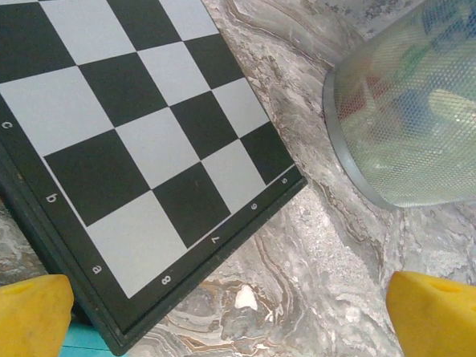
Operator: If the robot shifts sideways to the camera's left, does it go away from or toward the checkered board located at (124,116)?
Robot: toward
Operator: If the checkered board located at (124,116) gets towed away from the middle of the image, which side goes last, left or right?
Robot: right
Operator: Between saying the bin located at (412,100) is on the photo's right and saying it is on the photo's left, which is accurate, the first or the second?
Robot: the first
